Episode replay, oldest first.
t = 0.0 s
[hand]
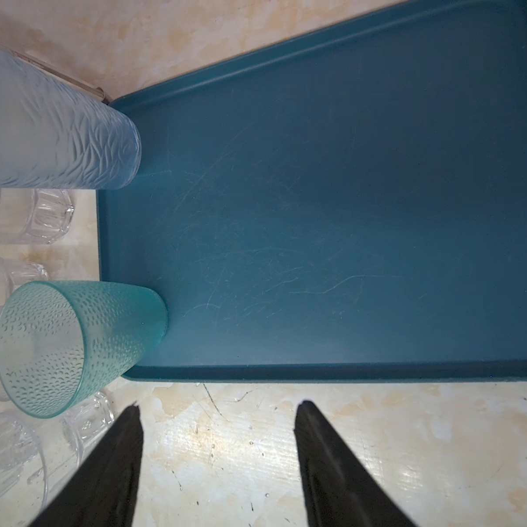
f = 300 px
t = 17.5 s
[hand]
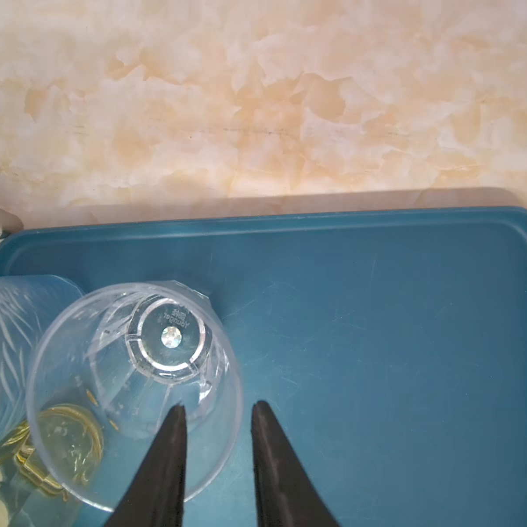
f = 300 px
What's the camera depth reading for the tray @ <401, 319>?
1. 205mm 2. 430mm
1. 205mm

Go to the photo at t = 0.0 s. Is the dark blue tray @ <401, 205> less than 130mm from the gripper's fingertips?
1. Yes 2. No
2. No

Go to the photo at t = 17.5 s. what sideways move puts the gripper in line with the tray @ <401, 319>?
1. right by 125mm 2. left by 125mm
1. right by 125mm

